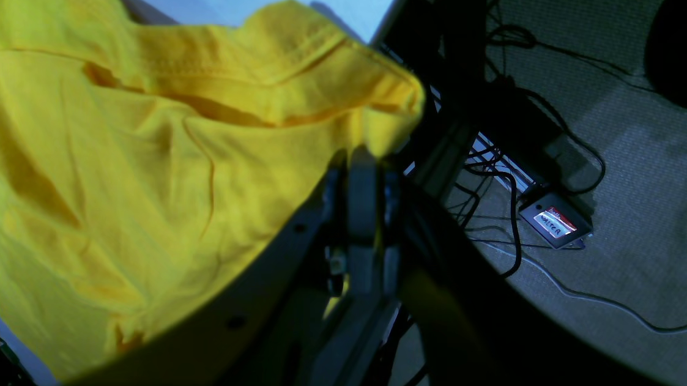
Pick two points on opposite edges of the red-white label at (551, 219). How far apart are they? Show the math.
True span: about 7.0 cm
Edges: (542, 211), (567, 234)
Span in pixels = sqrt((567 - 542)^2 + (234 - 211)^2) = 34 px
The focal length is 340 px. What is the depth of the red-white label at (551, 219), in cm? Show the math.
Depth = focal length * true span / span in pixels = 340 * 7.0 / 34 = 70.0 cm
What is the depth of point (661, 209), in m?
0.616
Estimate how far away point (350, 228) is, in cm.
9.0
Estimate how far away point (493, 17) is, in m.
0.568
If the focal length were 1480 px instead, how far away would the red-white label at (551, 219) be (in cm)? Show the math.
Depth = focal length * true span / span in pixels = 1480 * 7.0 / 34 = 304.7 cm
